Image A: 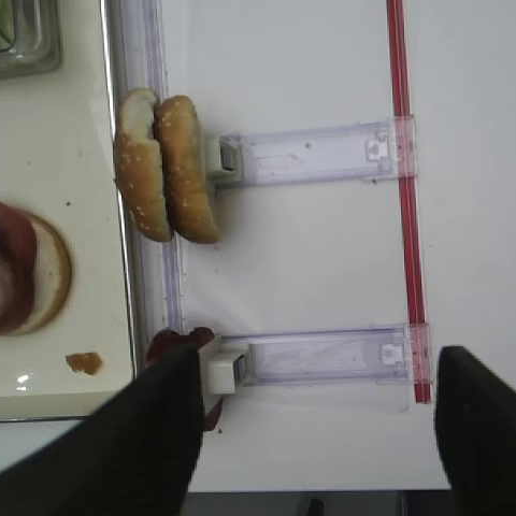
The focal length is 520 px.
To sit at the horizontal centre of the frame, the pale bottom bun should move right.
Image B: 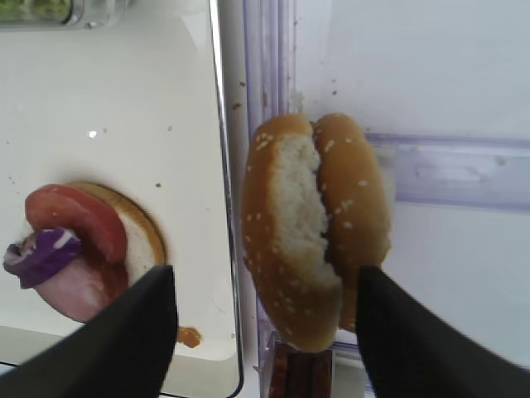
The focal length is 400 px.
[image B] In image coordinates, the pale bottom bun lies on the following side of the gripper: left.
